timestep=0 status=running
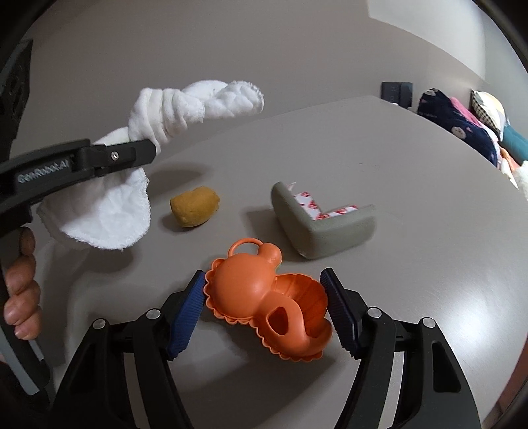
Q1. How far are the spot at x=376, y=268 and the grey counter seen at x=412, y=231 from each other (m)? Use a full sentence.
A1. A string stretched from the spot at x=376, y=268 to the grey counter seen at x=412, y=231 would measure 0.054 m.

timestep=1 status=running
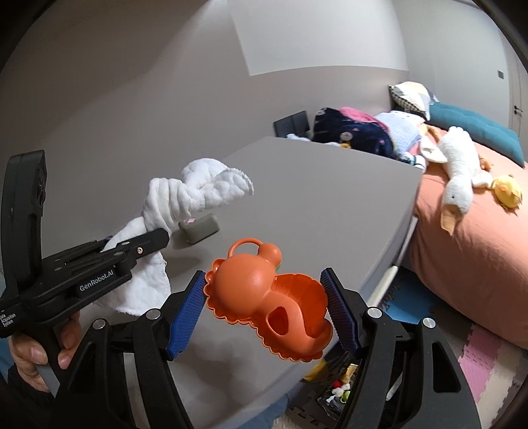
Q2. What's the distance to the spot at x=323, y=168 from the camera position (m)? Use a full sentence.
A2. The image puts the spot at x=323, y=168 at a depth of 0.392 m.

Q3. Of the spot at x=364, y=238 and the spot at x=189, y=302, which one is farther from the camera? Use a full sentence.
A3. Comparing the spot at x=189, y=302 with the spot at x=364, y=238, the object at greater depth is the spot at x=364, y=238.

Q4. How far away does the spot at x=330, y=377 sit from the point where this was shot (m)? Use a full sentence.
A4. The camera depth at the spot at x=330, y=377 is 0.623 m.

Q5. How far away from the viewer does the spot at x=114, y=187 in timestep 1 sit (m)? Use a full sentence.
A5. Measured from the camera, the spot at x=114, y=187 in timestep 1 is 0.395 m away.

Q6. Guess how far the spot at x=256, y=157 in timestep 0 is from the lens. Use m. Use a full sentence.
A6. Measured from the camera, the spot at x=256, y=157 in timestep 0 is 0.243 m away.

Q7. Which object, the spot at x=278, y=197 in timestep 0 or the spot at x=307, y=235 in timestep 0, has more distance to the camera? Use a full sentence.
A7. For the spot at x=278, y=197 in timestep 0 versus the spot at x=307, y=235 in timestep 0, the deeper object is the spot at x=278, y=197 in timestep 0.

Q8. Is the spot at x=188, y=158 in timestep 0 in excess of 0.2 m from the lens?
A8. yes

